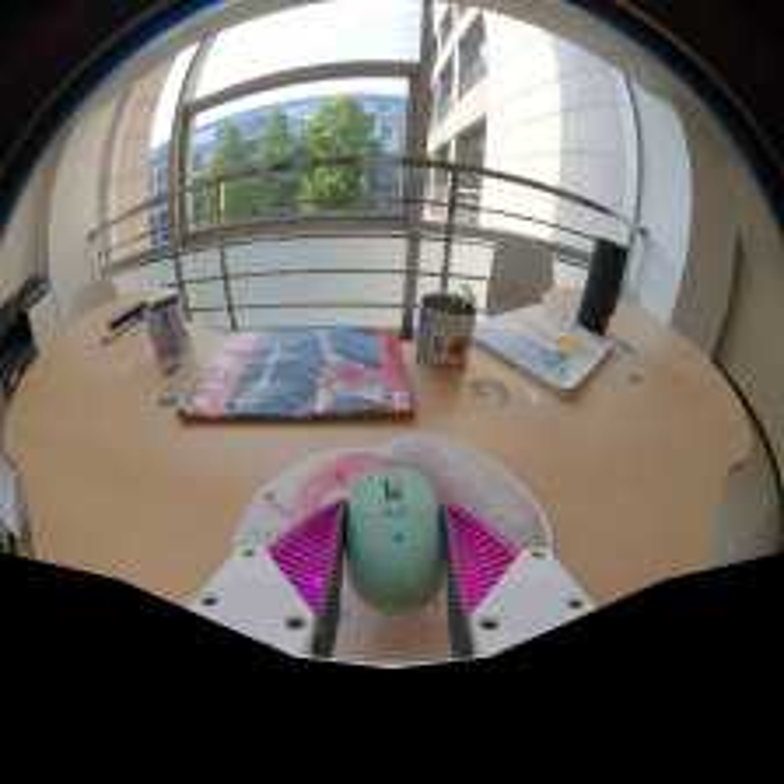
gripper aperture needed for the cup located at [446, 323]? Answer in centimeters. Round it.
6 cm
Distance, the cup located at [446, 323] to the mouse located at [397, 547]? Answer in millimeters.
284 mm
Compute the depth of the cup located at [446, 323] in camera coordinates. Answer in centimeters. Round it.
36 cm
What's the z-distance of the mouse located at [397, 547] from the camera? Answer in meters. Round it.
0.12 m
